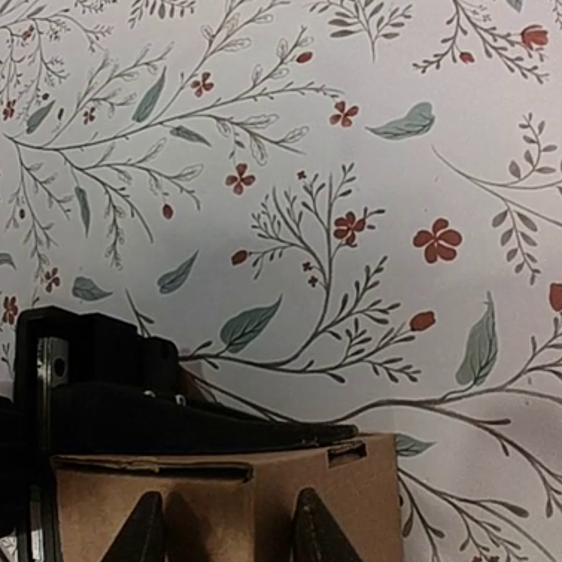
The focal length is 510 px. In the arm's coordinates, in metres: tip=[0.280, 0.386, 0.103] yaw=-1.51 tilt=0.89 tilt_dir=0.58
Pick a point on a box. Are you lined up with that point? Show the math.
Box: pixel (227, 506)
Going straight down, the gripper lands at: (227, 512)
Offset right in the image ≈ 0.004 m
Offset up in the image ≈ 0.003 m
Image right, in the arm's axes = (cos(yaw), sin(yaw)) = (cos(-1.51), sin(-1.51)) = (0.061, -0.998)
Image up, in the arm's axes = (-sin(yaw), cos(yaw)) = (0.998, 0.061)
Move = offset right * image right + offset up * image up = 0.004 * (0.061, -0.998) + 0.003 * (0.998, 0.061) = (0.003, -0.004) m
Goal = tip + move = (0.280, 0.386) + (0.003, -0.004) = (0.283, 0.382) m
Length of the move = sqrt(0.003^2 + (-0.004)^2) = 0.005 m
Lined up (within 0.02 m)? 0.005 < 0.02, so yes
